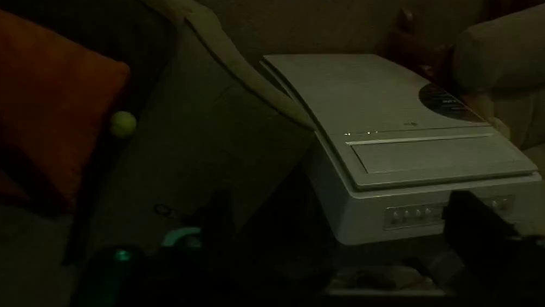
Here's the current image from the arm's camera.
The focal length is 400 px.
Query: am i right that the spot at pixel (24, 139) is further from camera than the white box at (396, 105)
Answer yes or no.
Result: no
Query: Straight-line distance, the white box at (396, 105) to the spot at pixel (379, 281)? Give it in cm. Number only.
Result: 57.5
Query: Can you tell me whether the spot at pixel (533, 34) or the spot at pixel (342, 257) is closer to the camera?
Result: spot at pixel (342, 257)
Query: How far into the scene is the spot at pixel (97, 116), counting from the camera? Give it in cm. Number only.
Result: 82.3
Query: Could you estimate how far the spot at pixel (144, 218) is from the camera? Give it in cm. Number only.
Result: 82.9
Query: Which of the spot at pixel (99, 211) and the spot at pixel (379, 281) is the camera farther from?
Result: spot at pixel (379, 281)
